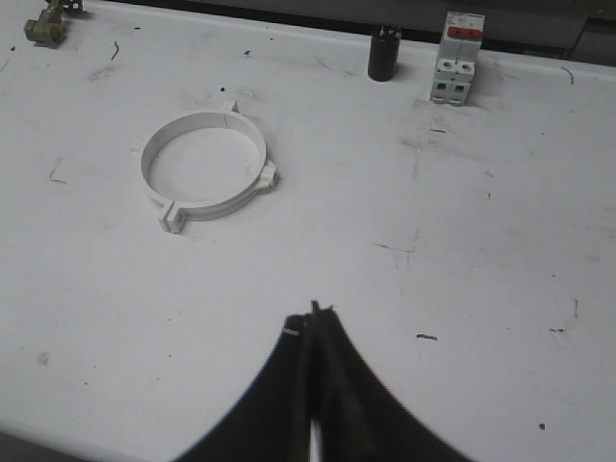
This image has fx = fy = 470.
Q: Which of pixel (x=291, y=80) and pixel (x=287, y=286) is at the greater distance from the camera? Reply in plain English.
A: The farther one is pixel (x=291, y=80).
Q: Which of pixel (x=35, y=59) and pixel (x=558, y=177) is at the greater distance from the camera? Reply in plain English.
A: The farther one is pixel (x=35, y=59).
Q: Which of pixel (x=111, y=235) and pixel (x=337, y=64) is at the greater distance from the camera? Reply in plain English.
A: The farther one is pixel (x=337, y=64).
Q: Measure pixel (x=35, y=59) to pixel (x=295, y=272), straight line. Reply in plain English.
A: I'd say 41.8 cm.
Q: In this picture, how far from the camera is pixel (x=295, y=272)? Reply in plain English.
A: 39.6 cm from the camera.
